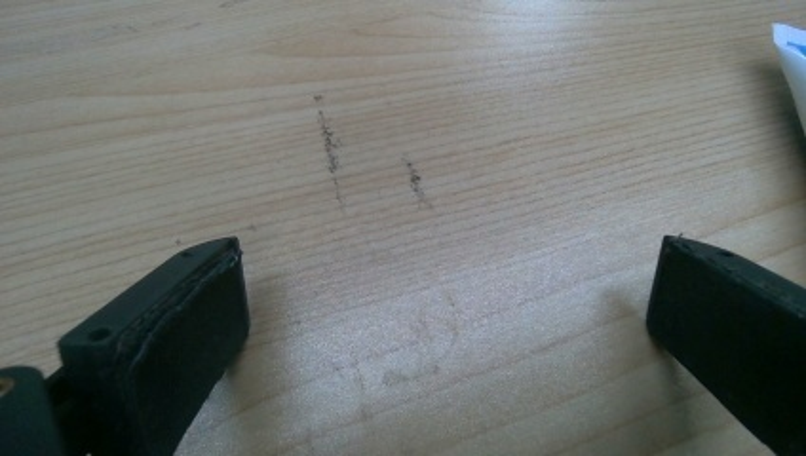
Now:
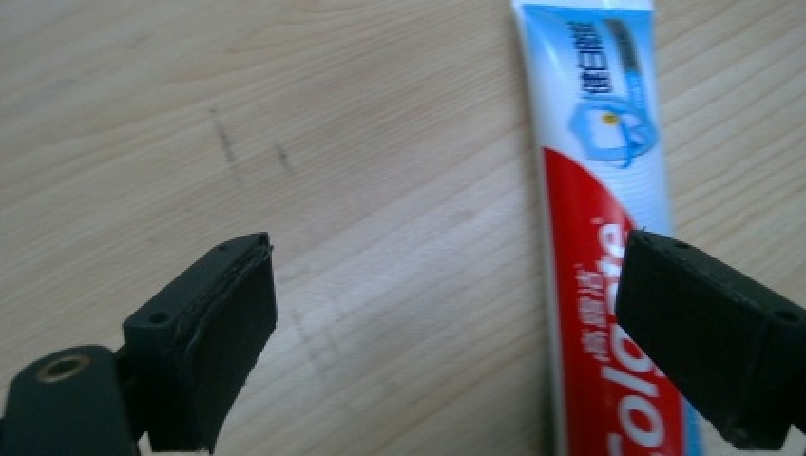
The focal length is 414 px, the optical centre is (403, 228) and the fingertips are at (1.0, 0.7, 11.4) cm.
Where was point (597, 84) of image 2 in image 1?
out of view
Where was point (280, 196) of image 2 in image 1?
[404, 236]
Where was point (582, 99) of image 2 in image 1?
out of view
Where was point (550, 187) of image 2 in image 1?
out of view
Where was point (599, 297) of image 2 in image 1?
out of view
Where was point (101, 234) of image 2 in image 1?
[106, 237]
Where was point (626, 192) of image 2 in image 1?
out of view
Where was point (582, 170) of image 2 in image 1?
out of view
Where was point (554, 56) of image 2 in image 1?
out of view
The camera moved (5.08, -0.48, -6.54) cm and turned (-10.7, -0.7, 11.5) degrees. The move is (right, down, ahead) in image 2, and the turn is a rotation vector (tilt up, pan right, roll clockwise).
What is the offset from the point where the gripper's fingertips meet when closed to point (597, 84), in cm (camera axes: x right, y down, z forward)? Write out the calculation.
Match in image 1: out of view, so can't triangulate
Depth by eye ≈ 14.8 cm
Right of the camera = (x - centre x) · depth / focal length = (597 - 403) · 14.8 / 414 = 6.9 cm
Down from the camera = (y - centre y) · depth / focal length = (84 - 228) · 14.8 / 414 = -5.1 cm
Offset = (right, down, depth) - fingertips = (6.9, -5.1, 14.8) - (1.0, 0.7, 11.4) = (5.9, -5.8, 3.4) cm
Would closing now pinch that exact spot? no
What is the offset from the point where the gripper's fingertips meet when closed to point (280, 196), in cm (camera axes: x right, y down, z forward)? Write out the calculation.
Match in image 1: (404, 236)
Lens distortion: small
Without the rotation = (404, 236) rotated by (10.7, 0.7, -11.5) degrees = (403, 158)
Shift in x = 403 - 280 = 123 px
Pixels from centre = 403 - 403 = 0 px
Depth = (focal length · move right - pixels from centre · move ahead) / shift = (414 · 5.08 - 0 · (-6.54)) / 123 = (2103.12 - 0) / 123 = 2103.12 / 123 = 17.1 cm
Right of the camera = (x - centre x) · depth / focal length = (280 - 403) · 17.1 / 414 = -5.1 cm
Down from the camera = (y - centre y) · depth / focal length = (196 - 228) · 17.1 / 414 = -1.3 cm
Offset = (right, down, depth) - fingertips = (-5.1, -1.3, 17.1) - (1.0, 0.7, 11.4) = (-6.1, -2.0, 5.7) cm
Would closing now pinch that exact spot? no
